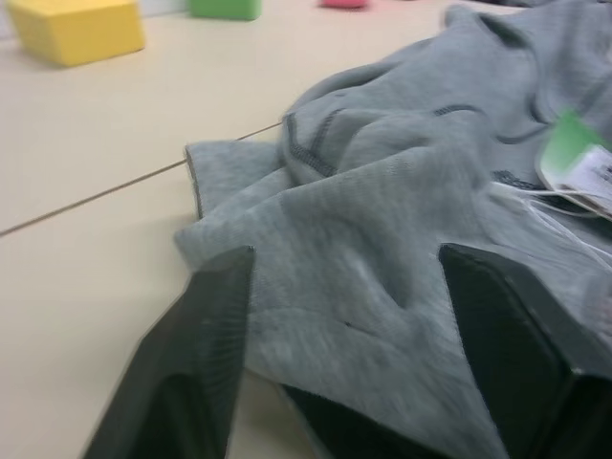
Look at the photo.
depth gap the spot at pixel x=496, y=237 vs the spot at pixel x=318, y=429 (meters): 0.047
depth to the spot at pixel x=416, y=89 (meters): 0.177
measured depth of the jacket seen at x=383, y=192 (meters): 0.110
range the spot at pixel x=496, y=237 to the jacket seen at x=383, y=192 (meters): 0.063
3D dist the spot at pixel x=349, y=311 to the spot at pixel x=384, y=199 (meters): 0.034
